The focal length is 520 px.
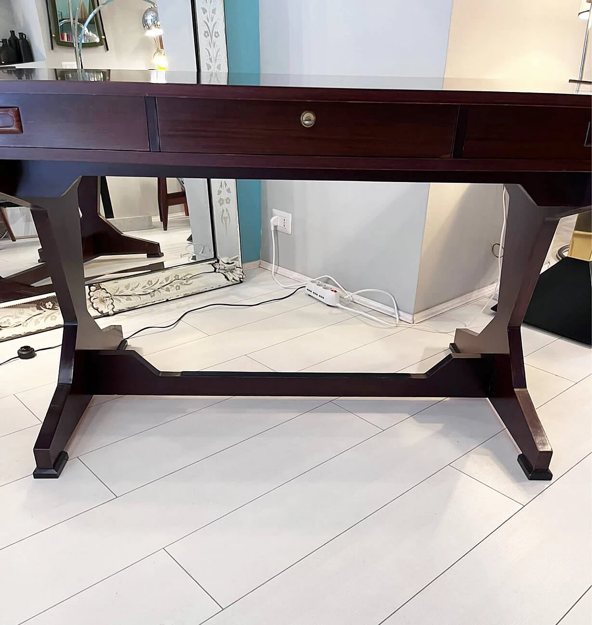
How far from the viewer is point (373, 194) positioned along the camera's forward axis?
6.05ft

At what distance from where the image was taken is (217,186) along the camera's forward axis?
6.82 feet

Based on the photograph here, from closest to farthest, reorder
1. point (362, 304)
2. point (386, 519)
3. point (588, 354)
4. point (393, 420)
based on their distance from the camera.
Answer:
point (386, 519) < point (393, 420) < point (588, 354) < point (362, 304)

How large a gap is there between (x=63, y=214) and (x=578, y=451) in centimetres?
132

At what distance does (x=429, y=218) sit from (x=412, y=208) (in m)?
0.07

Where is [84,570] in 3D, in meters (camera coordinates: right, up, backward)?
(-0.37, -0.45, -0.90)

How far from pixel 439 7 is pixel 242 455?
53.7 inches

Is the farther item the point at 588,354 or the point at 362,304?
the point at 362,304

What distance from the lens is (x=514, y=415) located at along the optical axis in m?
1.24

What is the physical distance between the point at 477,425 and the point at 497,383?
120mm

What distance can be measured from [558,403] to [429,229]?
68cm

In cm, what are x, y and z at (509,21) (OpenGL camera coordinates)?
(69, 94, -167)

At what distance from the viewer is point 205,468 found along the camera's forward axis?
1147mm

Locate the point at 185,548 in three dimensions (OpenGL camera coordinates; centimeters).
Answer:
(-20, -43, -95)

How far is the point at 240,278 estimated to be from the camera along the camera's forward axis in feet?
7.27

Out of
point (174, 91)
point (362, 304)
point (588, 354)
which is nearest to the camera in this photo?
point (174, 91)

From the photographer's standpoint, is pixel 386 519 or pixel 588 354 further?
pixel 588 354

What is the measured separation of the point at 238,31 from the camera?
6.52ft

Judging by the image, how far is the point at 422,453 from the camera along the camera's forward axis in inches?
47.6

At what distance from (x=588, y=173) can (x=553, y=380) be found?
2.41ft

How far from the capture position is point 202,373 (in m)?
1.34

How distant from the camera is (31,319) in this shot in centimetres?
175

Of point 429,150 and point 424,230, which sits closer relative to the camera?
point 429,150
